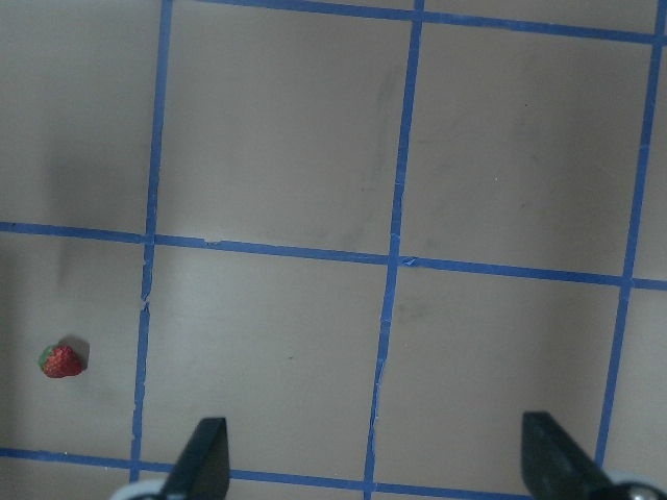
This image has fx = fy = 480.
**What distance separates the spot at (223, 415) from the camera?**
About 19.6 in.

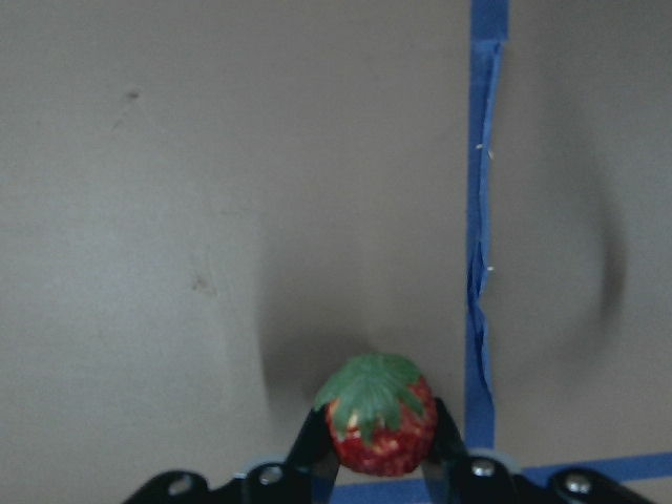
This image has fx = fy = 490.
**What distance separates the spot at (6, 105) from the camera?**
About 5.8 in.

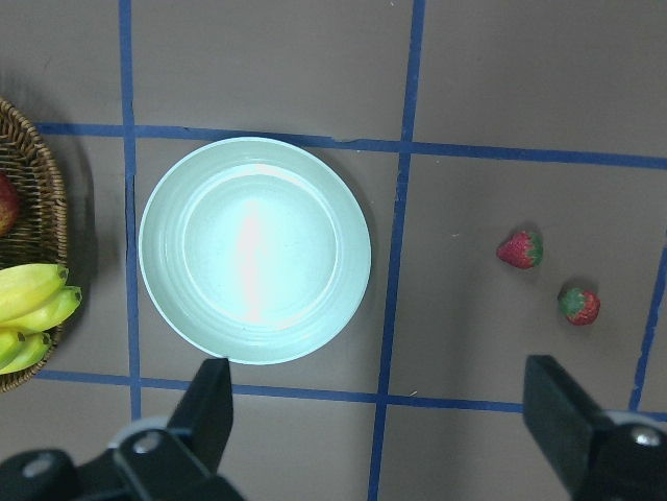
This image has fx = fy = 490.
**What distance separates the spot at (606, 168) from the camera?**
About 16.4 in.

